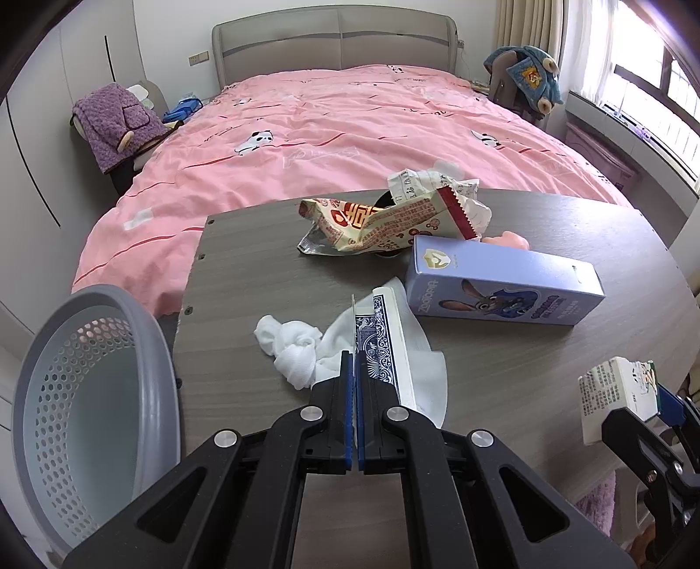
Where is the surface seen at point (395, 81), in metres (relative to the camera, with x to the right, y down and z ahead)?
(0.246, -1.215, 1.130)

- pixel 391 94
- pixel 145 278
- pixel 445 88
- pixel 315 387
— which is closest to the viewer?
pixel 315 387

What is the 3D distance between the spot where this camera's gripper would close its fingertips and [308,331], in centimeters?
3.8

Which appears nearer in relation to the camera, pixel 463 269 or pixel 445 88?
pixel 463 269

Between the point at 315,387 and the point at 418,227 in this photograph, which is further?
the point at 418,227

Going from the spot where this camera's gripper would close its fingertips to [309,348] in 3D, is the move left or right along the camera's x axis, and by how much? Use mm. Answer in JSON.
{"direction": "left", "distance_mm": 22}

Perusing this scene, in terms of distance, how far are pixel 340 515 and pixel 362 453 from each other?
8.0cm

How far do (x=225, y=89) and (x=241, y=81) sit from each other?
15.3 centimetres

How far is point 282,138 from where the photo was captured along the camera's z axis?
1.673 feet

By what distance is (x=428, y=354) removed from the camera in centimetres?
15.1

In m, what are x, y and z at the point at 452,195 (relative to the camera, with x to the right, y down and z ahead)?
(0.055, -0.056, 0.132)

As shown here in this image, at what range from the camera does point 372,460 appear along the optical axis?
2.53 inches

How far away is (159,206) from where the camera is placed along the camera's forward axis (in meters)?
0.374

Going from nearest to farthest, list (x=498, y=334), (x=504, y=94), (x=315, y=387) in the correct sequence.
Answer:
1. (x=315, y=387)
2. (x=498, y=334)
3. (x=504, y=94)

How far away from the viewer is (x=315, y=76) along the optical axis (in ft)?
3.895

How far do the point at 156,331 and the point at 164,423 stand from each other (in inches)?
2.76

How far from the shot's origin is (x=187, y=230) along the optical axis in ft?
1.144

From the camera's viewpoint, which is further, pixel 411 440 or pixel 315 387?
pixel 315 387

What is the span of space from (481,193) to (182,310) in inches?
12.34

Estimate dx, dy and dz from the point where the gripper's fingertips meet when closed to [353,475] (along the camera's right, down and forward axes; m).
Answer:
(0.002, 0.058, -0.011)

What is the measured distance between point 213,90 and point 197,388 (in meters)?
2.327

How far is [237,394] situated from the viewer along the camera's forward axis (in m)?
0.146

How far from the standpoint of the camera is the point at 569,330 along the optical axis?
162mm

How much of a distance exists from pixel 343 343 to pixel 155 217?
43.8 cm

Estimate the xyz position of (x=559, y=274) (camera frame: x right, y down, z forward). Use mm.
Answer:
(137, -16, 138)

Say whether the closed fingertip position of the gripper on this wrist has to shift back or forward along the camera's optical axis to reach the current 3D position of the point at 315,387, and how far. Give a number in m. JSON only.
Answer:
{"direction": "back", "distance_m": 0.035}

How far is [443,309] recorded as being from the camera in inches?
6.39
